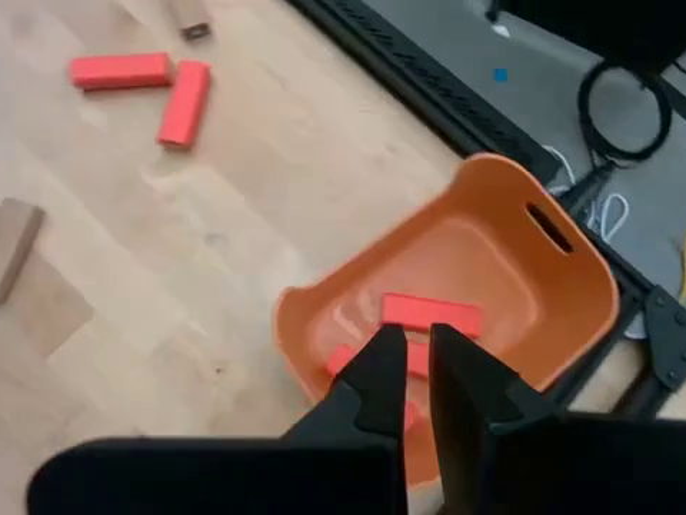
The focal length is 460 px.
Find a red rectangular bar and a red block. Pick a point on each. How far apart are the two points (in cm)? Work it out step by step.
Red rectangular bar: at (408, 309), depth ≈ 35.0 cm
Red block: at (99, 72), depth ≈ 37.6 cm
Offset across the image ≈ 31.6 cm
Depth offset = 37.6 - 35.0 = 2.6 cm
Total distance = √(offset across the image² + depth offset²) = √(31.6² + 2.6²) = 31.7 cm
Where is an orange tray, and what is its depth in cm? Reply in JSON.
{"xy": [490, 251], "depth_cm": 38.1}
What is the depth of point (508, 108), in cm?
140.2
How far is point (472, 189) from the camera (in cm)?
34.9
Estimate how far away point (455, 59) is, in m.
1.43
